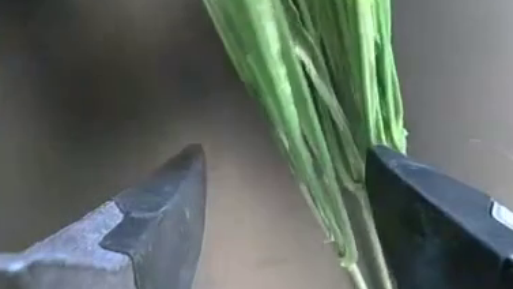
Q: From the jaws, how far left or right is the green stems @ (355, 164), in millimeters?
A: 18 millimeters to the right
